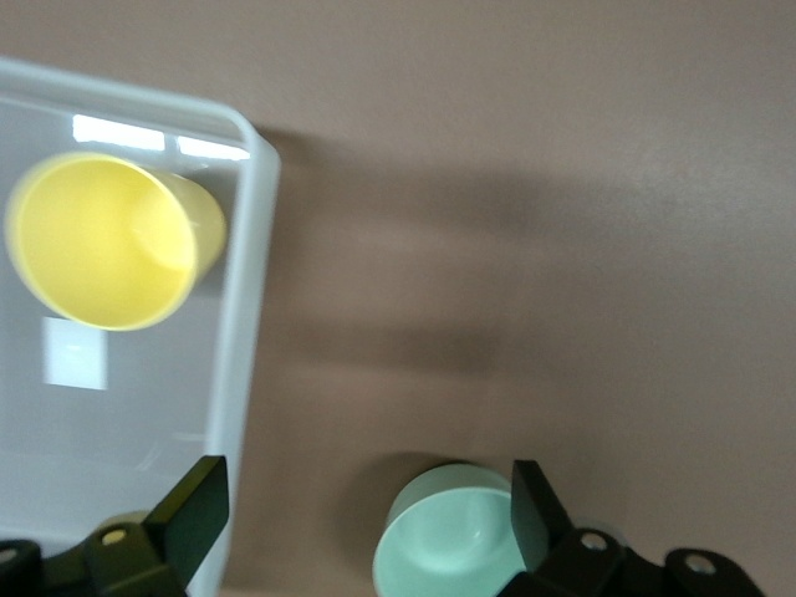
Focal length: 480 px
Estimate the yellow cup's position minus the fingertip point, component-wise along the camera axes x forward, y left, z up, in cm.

(9.1, 14.4, 9.7)

